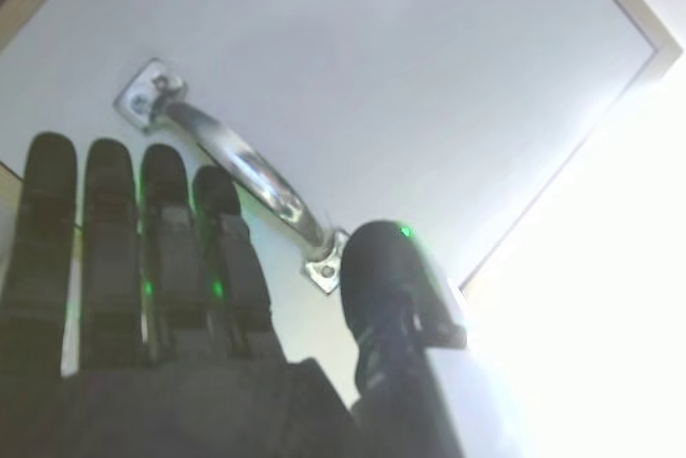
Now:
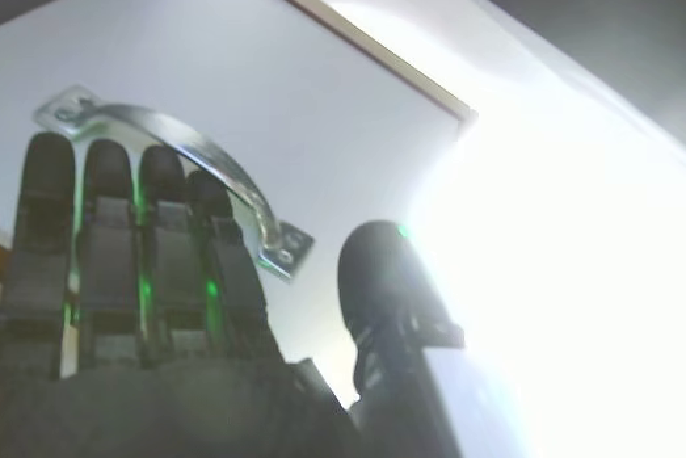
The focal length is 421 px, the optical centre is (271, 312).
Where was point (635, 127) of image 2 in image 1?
out of view
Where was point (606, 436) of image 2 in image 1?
[663, 454]
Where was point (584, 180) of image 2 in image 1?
out of view
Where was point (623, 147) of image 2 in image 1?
out of view
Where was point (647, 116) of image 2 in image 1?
out of view
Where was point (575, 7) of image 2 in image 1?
out of view
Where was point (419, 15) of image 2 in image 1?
out of view
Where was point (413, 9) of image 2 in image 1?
out of view
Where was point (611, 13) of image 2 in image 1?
out of view
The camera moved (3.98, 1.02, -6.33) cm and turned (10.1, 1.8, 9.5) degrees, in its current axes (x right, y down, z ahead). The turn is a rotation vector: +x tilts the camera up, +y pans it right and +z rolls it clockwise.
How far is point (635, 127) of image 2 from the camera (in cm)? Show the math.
Same point in image 1: out of view, so can't triangulate
Depth ~ 52.1 cm
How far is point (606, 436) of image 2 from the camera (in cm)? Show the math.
Same point in image 1: (663, 454)
Lens distortion: too large to triangulate
Depth ~ 47.5 cm
